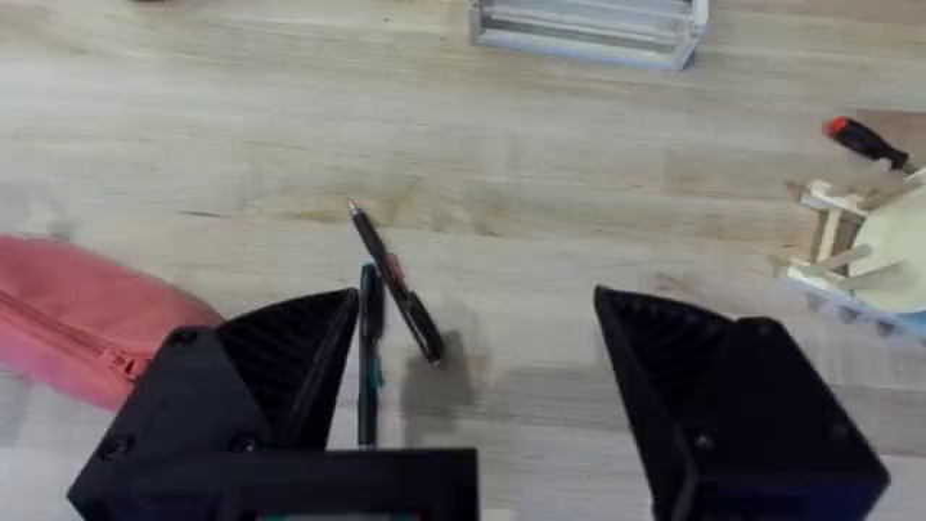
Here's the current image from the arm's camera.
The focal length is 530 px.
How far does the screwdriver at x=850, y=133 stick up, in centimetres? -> 1.6cm
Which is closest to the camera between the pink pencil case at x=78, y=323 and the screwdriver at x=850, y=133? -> The pink pencil case
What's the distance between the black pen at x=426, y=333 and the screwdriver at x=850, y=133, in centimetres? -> 36.4cm
